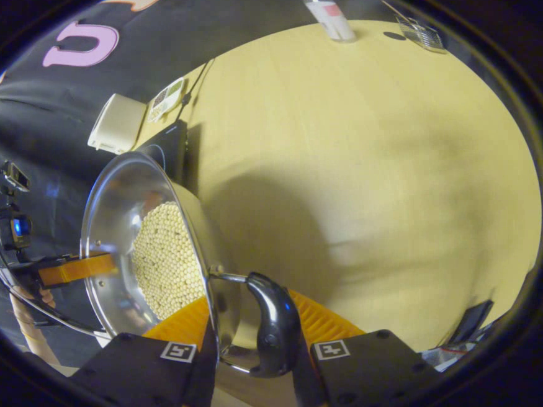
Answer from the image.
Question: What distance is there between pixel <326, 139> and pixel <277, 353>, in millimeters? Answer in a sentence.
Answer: The distance of pixel <326, 139> from pixel <277, 353> is about 264 mm.

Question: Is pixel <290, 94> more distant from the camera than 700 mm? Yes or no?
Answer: no

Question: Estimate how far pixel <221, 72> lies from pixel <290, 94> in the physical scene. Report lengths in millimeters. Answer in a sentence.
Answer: The direct distance between pixel <290, 94> and pixel <221, 72> works out to 257 mm.

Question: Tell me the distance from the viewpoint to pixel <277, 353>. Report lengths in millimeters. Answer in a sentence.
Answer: From where the picture was taken, pixel <277, 353> is about 73 mm away.

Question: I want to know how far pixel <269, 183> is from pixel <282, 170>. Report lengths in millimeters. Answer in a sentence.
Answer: Pixel <269, 183> and pixel <282, 170> are 27 mm apart.

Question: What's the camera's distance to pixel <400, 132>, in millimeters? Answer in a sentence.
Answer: Along the camera's viewing axis, pixel <400, 132> is 207 mm out.

